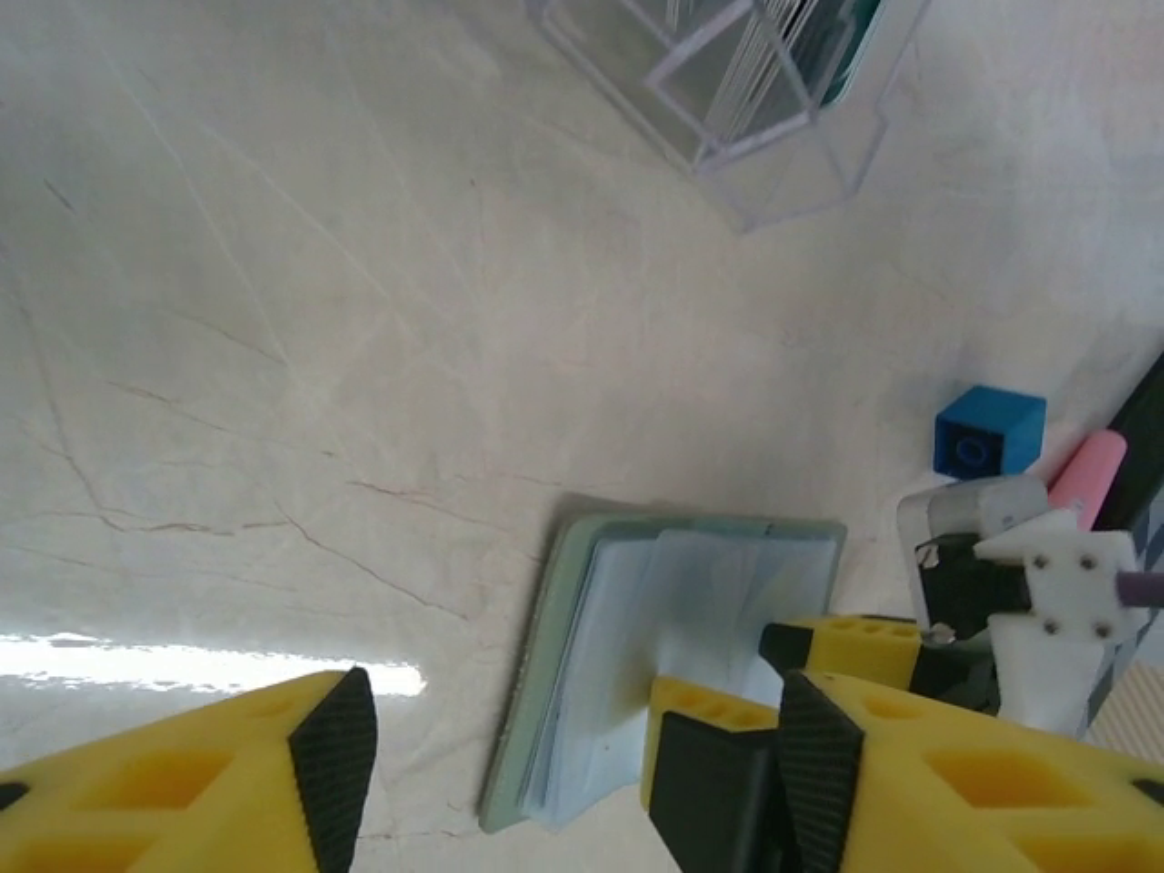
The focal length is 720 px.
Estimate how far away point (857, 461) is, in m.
0.300
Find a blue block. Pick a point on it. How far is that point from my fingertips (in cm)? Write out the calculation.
Where the fingertips would meet: pixel (577, 709), depth ≈ 9.3 cm
Blue block: pixel (988, 435), depth ≈ 31.7 cm
Forward = object depth - fingertip depth = 31.7 - 9.3 = 22.4 cm
Right of the fingertips ≈ 18.5 cm
Down from the fingertips ≈ -3.7 cm
Distance = √(forward² + right² + down²) = √(22.4² + 18.5² + (-3.7)²) = 29.3 cm
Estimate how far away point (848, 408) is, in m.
0.284
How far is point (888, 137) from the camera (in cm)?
25.3
